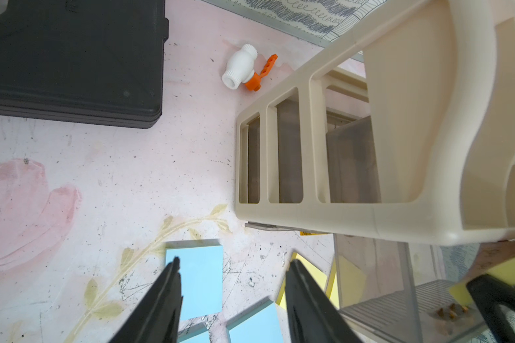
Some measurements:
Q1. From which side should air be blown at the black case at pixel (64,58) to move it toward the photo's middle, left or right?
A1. Left

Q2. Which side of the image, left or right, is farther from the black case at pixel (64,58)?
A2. Right

